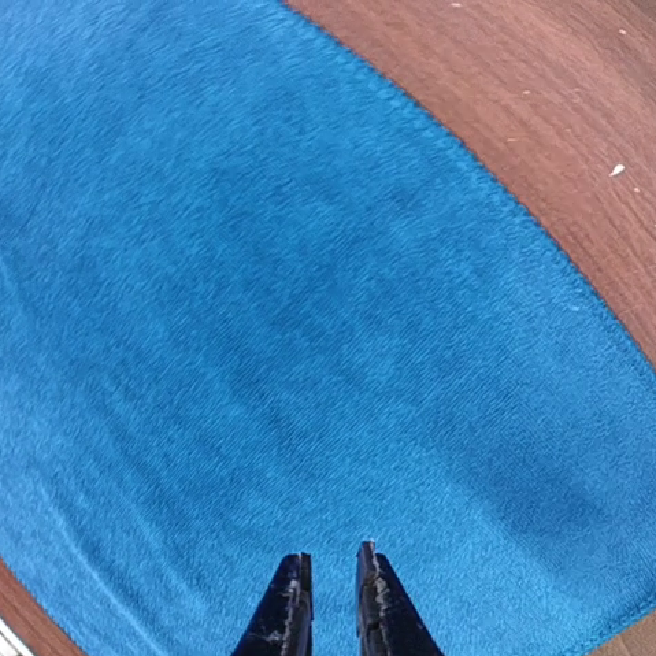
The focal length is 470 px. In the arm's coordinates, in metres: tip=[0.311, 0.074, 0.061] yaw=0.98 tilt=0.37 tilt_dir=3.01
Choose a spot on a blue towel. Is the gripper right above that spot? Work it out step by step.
Blue towel: pixel (221, 321)
Where the gripper would land: (360, 484)
Error right in the picture ≈ -0.044 m
Error up in the picture ≈ 0.053 m
Picture right, in the arm's axes = (cos(yaw), sin(yaw)) = (cos(0.98), sin(0.98)) = (0.557, 0.830)
Picture up, in the arm's axes = (-sin(yaw), cos(yaw)) = (-0.830, 0.557)
Move = error right · picture right + error up · picture up = -0.044 · (0.557, 0.830) + 0.053 · (-0.830, 0.557) = (-0.068, -0.007) m
Target = tip + move = (0.311, 0.074) + (-0.068, -0.007) = (0.243, 0.067) m
Length of the move = √((-0.068)² + (-0.007)²) = 0.068 m
Lined up (within 0.02 m)? 0.068 ≥ 0.02, so no
